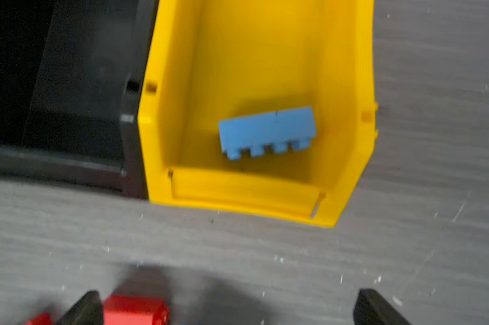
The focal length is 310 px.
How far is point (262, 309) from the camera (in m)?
0.213
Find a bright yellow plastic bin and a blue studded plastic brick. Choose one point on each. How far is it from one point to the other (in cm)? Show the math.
Bright yellow plastic bin: at (262, 39), depth ~ 24.9 cm
Blue studded plastic brick: at (283, 129), depth ~ 20.2 cm
Difference across the image ~ 6.9 cm
Depth difference = 24.9 - 20.2 = 4.7 cm
Distance = sqrt(difference across the image**2 + depth difference**2) = sqrt(6.9**2 + 4.7**2) = 8.3 cm
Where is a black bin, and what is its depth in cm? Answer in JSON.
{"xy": [37, 49], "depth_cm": 23.8}
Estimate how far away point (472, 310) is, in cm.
21.0
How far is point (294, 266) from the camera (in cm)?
21.7
